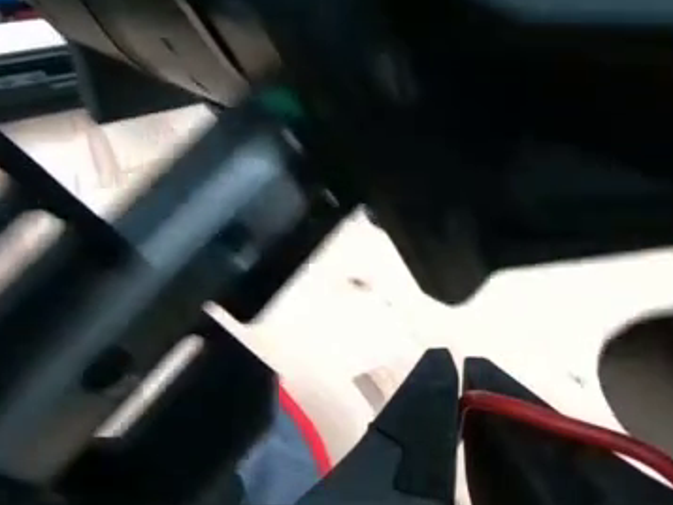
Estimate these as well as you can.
### I need to know which of the surface at column 82, row 372 and the surface at column 198, row 400 is farther from the camera.
surface at column 198, row 400

### Any idea how far the surface at column 198, row 400 is from the surface at column 419, row 208 (m)?
0.046

### I'm checking: the surface at column 212, row 272 further than 0.2 m from the camera? Yes or no?
no

### Tell me the distance from the viewpoint to the surface at column 23, row 204. (in m)
0.072

### Camera-to-surface at column 283, row 200 range (m)?
0.081

